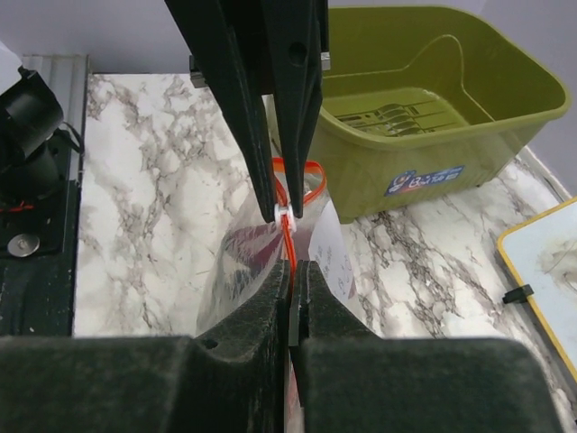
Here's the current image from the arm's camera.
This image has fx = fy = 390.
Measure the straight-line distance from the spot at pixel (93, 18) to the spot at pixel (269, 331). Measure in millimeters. 703
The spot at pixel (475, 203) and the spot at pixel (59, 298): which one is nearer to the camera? spot at pixel (59, 298)
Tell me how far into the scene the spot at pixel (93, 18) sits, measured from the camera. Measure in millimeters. 625
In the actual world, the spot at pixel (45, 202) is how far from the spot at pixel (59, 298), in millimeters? 127
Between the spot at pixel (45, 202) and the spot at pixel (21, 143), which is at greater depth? spot at pixel (45, 202)
